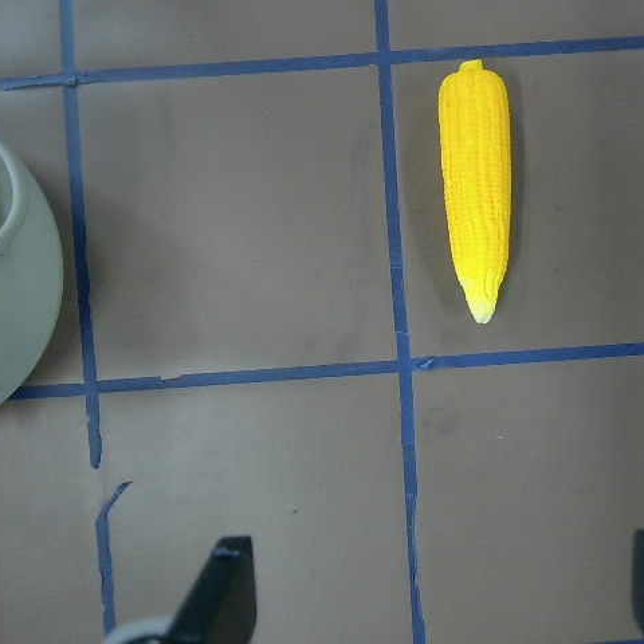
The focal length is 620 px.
Q1. Distance from the end of the fingers to the corn at pixel (472, 94), please. Use mm.
A1. 357

